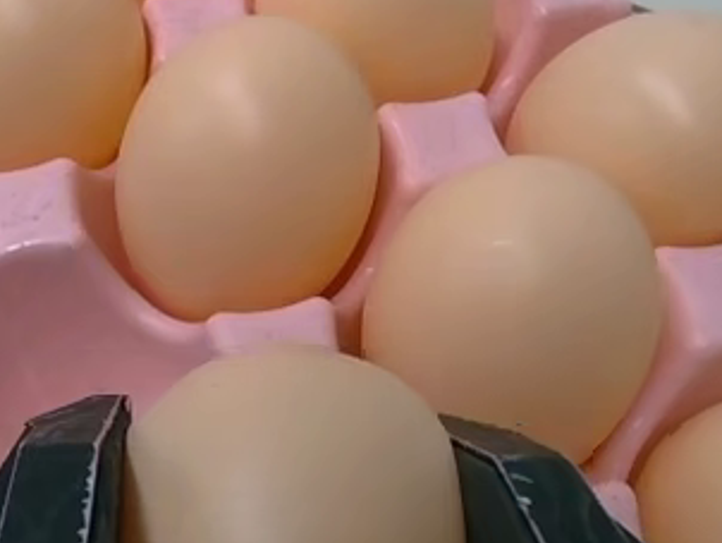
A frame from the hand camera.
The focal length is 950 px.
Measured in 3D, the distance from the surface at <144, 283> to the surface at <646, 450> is 7.6 cm.
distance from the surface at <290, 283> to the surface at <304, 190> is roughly 1.4 cm
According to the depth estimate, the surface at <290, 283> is 13.8 cm from the camera.
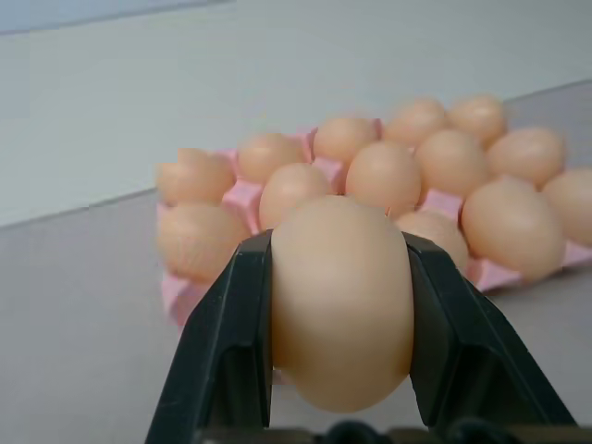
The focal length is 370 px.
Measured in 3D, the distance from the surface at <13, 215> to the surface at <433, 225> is 25.3 cm.
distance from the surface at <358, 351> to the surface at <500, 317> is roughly 2.8 cm
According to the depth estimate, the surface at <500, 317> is 6.8 cm from the camera.
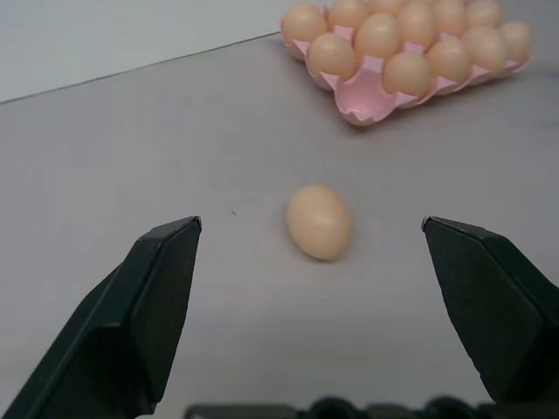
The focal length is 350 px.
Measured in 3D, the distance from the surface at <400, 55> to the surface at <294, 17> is 9.5 cm.
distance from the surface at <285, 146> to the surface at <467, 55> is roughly 17.8 cm
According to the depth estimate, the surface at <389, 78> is 27.7 cm from the camera.
